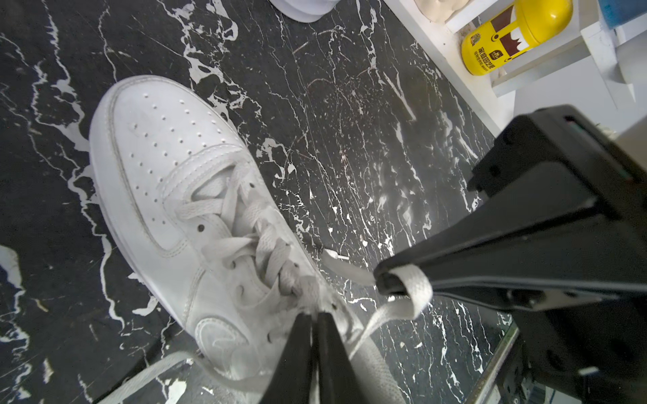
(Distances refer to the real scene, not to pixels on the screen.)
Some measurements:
distance between point (x=308, y=79) and point (x=170, y=344): 25.8 centimetres.
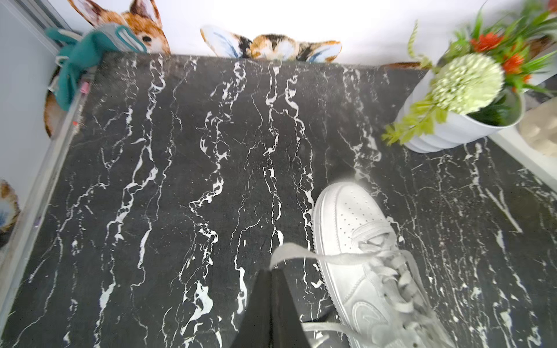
distance between point (x=81, y=128) and point (x=88, y=149): 4.3 centimetres.
